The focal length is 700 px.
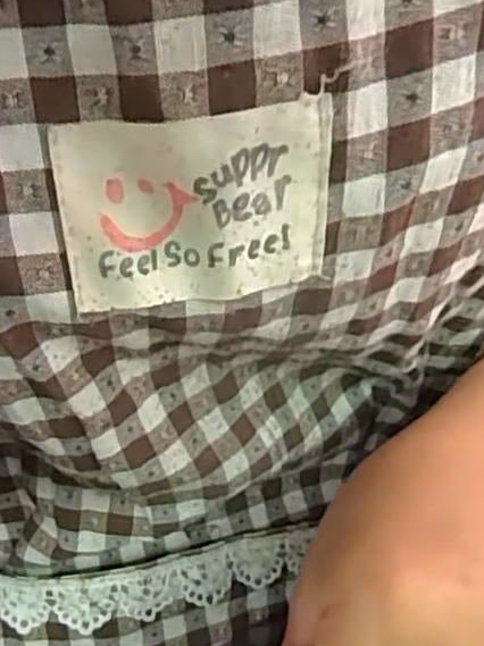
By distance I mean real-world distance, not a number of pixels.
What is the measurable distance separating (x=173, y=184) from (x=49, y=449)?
8.5cm

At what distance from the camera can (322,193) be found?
166 mm

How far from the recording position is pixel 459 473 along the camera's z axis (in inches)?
6.96

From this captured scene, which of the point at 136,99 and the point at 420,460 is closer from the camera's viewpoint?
the point at 136,99

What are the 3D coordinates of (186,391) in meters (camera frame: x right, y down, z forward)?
(-0.017, 0.021, 0.216)

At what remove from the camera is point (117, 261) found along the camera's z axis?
0.16 m

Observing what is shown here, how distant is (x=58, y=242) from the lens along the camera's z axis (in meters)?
0.16

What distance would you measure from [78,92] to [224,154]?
0.110 ft

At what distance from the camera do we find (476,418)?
0.647 ft

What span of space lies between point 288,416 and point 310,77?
12.1 cm

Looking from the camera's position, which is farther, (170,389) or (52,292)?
(170,389)

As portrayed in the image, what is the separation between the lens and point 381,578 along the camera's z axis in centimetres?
14.4

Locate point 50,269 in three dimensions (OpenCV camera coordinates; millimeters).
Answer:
(-43, -12, 158)

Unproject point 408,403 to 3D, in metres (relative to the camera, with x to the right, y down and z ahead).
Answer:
(0.065, 0.034, 0.291)

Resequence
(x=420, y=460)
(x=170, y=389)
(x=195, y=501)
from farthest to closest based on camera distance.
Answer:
1. (x=195, y=501)
2. (x=170, y=389)
3. (x=420, y=460)

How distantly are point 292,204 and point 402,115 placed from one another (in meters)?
0.03

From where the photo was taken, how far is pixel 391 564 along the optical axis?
146 millimetres

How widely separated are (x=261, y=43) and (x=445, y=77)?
0.04 meters

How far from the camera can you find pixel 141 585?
0.25m

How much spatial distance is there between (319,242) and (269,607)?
0.579ft

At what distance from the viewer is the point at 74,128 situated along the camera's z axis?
0.15m

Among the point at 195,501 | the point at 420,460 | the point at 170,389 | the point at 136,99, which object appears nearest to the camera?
the point at 136,99
